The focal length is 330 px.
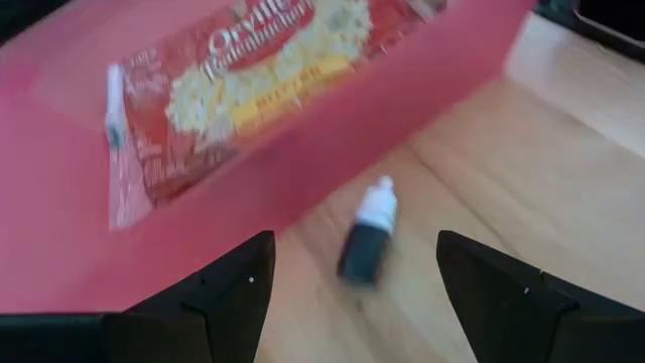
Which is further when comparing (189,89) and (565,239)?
(189,89)

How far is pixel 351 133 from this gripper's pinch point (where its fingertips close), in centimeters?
5.0

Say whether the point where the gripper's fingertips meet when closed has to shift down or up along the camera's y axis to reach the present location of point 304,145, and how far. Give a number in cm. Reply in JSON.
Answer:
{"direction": "up", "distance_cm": 3.4}

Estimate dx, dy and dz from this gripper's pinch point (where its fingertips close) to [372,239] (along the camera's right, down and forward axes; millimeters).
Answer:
(10, 4, 30)

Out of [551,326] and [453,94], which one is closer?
[551,326]

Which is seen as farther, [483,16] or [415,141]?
[415,141]

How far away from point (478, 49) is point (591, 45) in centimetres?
8.0

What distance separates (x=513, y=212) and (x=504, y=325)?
86 millimetres

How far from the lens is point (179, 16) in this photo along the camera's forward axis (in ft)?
0.731

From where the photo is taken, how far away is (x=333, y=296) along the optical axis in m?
0.149

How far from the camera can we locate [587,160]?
147mm

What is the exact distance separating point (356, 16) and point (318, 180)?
0.293 feet

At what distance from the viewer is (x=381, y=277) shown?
0.482 ft

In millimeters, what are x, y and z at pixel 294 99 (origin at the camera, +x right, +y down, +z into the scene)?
(-15, -41, 157)

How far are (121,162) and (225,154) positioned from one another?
57mm

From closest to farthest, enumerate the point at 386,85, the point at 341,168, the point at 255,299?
the point at 255,299 → the point at 386,85 → the point at 341,168

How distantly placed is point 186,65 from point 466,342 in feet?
0.623

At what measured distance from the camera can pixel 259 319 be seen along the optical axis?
3.51 inches

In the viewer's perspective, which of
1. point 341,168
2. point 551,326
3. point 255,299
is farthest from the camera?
point 341,168

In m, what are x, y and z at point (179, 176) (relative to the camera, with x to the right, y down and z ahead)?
(-0.067, -0.004, 0.150)

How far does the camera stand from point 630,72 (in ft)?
0.528

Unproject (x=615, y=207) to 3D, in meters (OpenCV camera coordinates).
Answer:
(0.122, 0.009, 0.136)

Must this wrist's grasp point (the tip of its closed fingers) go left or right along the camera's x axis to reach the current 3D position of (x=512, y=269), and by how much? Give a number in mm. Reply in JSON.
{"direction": "right", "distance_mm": 34}

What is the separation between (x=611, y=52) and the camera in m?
0.168

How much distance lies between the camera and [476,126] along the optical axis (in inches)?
6.67

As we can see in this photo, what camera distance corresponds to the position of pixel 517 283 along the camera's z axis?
6.9 centimetres
